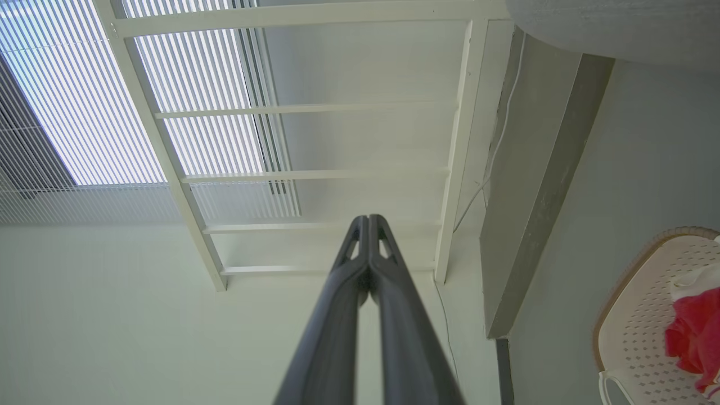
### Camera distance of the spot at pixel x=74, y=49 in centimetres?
79.5

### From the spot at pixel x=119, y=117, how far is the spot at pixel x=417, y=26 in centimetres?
102.8

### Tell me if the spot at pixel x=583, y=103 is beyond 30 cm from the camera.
Yes.

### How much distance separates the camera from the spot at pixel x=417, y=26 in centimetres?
70.8

